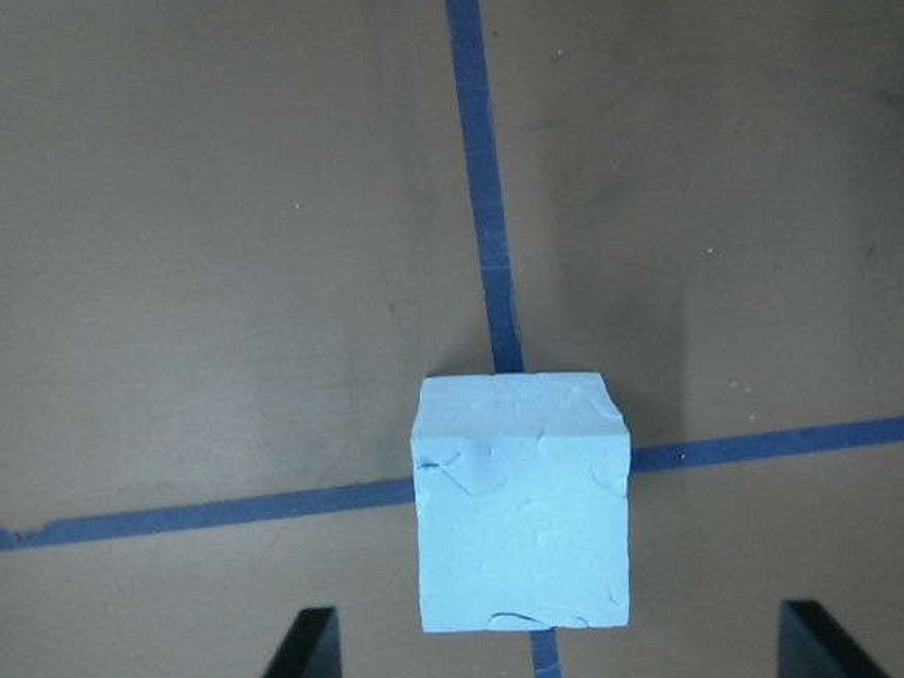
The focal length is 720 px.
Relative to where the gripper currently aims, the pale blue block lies 0.7 cm to the left and 2.7 cm up.
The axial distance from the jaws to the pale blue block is 3.9 cm.
